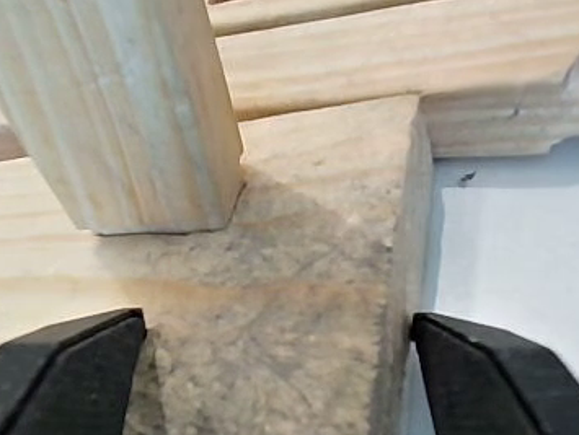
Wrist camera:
Q: the depth at the spot at [111, 7]? (Unit: m)
A: 0.091 m
Q: Find the distance between the spot at [251, 62] and the camera. (Unit: m)
A: 0.159 m
Q: Identify whichever of the spot at [313, 254] and the spot at [124, 243] lies farther from the camera.
A: the spot at [124, 243]
Q: How far does the spot at [83, 287] lie from the point of view of this shot? (Unit: m)
A: 0.114 m
Q: Say the depth of the spot at [111, 136]. (Unit: m)
A: 0.104 m
Q: Judging from the image, how far is the spot at [313, 254] from the spot at [111, 7]? (Unit: m)
A: 0.056 m
Q: Camera distance of the spot at [56, 82]? (Unit: m)
A: 0.100 m
